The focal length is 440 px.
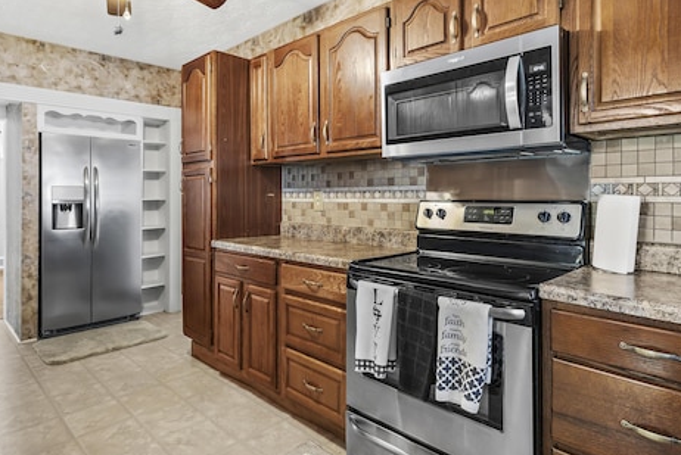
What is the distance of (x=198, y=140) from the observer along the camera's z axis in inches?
123

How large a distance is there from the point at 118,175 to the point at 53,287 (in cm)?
116

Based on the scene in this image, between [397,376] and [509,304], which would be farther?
[397,376]

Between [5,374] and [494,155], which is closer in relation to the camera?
[494,155]

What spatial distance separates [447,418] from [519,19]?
161 cm

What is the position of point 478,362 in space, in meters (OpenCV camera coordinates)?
(0.46, 0.46, 1.55)

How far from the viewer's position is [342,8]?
300 centimetres

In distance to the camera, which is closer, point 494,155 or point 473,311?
point 473,311

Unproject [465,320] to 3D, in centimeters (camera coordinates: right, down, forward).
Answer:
(43, 32, 159)

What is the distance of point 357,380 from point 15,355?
290 centimetres

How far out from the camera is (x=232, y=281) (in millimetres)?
2793

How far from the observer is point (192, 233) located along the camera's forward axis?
3.20 m

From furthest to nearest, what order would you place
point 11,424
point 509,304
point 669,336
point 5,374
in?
point 5,374 > point 11,424 > point 509,304 > point 669,336

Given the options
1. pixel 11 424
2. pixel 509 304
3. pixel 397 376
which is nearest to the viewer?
pixel 509 304

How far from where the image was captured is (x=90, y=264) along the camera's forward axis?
386 cm

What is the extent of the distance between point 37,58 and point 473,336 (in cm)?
409

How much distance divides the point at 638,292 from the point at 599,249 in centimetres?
45

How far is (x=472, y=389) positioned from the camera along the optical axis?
5.06 feet

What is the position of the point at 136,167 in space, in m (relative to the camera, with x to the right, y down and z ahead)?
(-2.02, -0.60, 4.13)

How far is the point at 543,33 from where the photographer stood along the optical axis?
1729mm

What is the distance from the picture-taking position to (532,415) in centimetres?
151

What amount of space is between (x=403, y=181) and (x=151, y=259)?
3.16 m

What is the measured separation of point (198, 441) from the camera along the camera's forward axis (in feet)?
7.20
